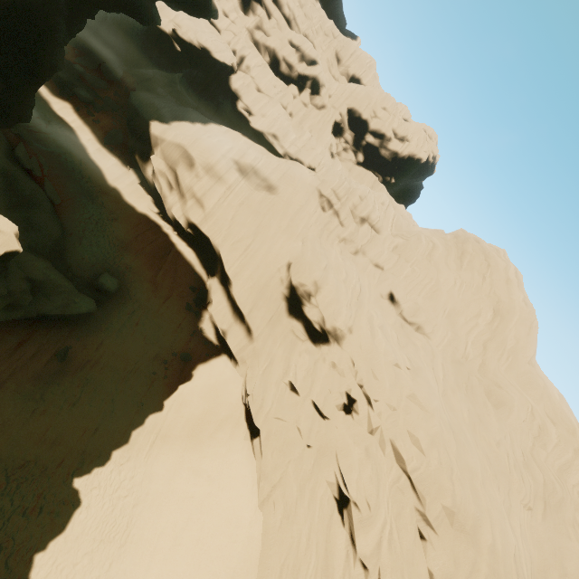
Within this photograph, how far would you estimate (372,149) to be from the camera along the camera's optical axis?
3875cm

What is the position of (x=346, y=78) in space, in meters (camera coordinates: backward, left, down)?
(-43.25, -8.58, -31.56)

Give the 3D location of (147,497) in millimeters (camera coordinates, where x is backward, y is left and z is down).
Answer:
(-15531, 7644, 11139)

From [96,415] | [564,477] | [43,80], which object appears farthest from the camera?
[564,477]

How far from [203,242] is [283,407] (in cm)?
1507

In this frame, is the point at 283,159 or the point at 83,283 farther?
the point at 283,159

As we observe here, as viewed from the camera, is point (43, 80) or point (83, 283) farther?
point (83, 283)

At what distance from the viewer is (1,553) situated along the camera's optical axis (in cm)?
1135

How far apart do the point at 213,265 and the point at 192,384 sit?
32.6 ft

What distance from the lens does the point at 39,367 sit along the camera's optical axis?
14656mm

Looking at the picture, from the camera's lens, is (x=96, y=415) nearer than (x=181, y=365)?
Yes

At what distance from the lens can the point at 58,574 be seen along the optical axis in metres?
12.0

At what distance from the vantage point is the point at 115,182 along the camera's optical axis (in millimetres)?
24719

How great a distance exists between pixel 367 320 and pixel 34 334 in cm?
2088

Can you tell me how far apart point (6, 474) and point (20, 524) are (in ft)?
6.94

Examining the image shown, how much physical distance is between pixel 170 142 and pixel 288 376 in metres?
21.3

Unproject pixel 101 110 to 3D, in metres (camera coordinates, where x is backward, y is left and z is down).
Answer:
(-26.83, 17.40, -16.56)

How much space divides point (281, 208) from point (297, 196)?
185 cm

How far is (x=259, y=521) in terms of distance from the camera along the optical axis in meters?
15.8

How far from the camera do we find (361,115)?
36.3 m

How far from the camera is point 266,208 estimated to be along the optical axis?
84.0 feet

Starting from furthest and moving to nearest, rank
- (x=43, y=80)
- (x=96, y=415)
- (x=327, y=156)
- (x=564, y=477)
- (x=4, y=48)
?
(x=327, y=156) → (x=564, y=477) → (x=96, y=415) → (x=43, y=80) → (x=4, y=48)

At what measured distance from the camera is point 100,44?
2706cm
